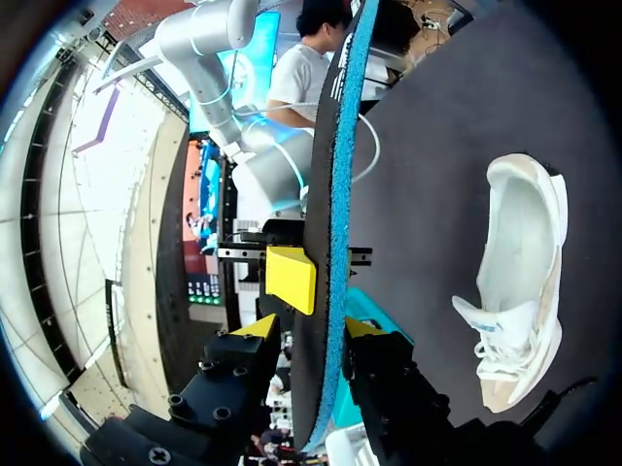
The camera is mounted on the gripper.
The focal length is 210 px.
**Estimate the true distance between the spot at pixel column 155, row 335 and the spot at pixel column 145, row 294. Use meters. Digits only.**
1.232

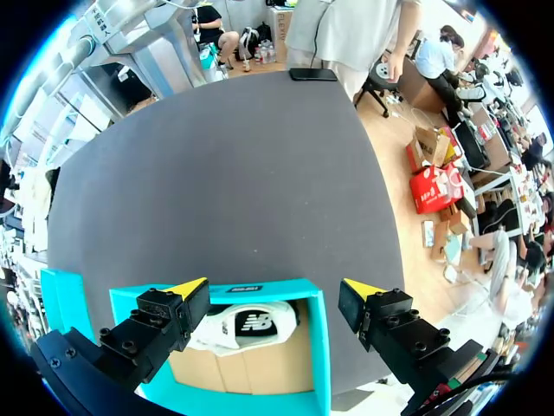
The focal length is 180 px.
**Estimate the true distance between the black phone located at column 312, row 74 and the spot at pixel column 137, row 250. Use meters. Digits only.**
0.756

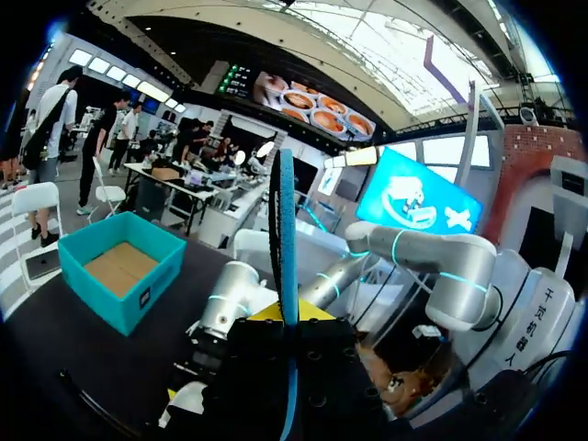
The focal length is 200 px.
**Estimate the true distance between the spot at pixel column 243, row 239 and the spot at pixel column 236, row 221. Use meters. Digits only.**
1.175

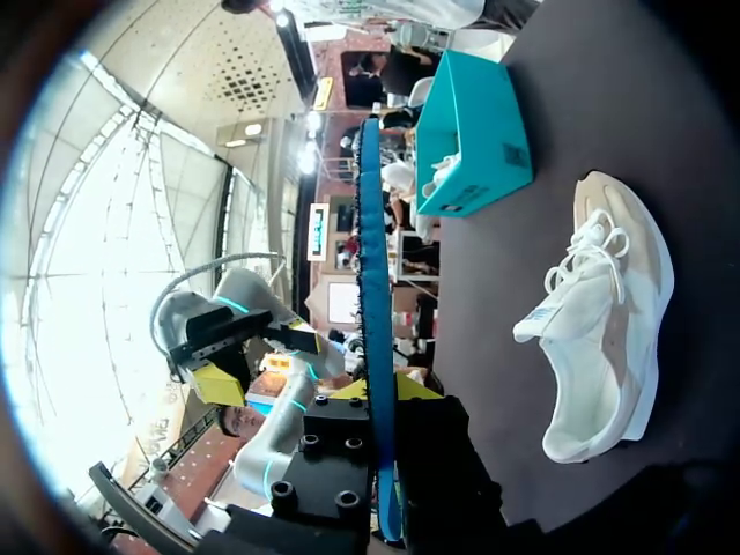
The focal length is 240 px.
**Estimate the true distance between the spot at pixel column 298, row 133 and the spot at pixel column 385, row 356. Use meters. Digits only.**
7.029

